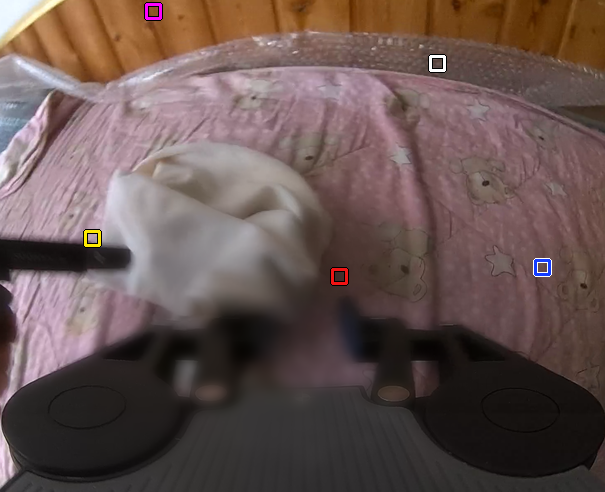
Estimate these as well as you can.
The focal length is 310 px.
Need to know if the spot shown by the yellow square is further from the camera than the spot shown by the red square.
yes
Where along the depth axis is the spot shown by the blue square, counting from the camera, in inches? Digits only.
7.9
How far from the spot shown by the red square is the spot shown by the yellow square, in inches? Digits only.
10.2
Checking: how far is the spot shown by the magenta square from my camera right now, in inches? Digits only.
11.3
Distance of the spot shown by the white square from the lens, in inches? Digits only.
10.8
